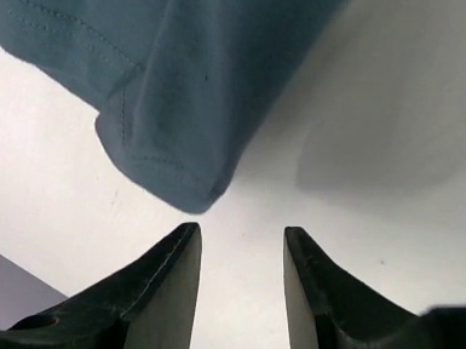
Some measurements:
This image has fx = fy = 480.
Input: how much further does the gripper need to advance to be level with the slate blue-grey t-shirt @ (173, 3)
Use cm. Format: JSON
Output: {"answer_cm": 2.9}
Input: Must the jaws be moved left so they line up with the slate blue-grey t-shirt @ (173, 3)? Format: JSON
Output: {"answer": true}
